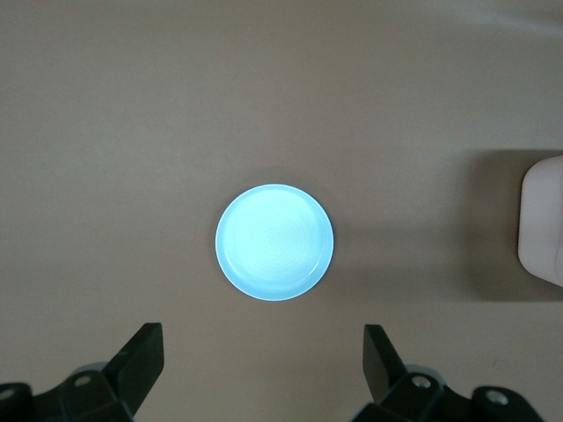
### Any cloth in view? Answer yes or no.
No.

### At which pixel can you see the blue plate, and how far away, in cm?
(x=274, y=242), 55.0 centimeters

